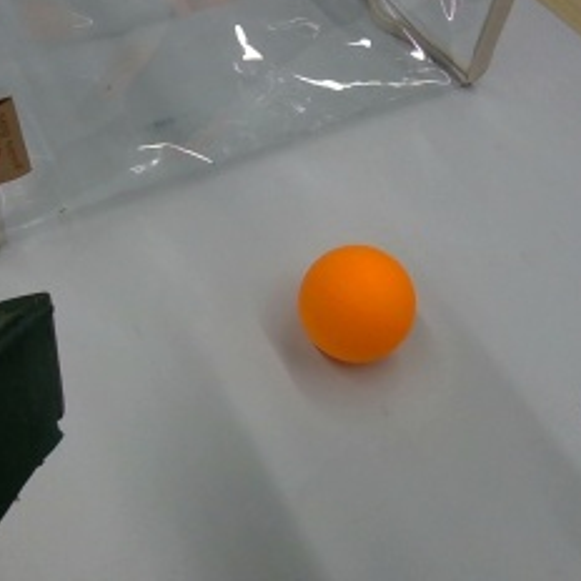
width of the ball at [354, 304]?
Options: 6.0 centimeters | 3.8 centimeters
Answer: 3.8 centimeters
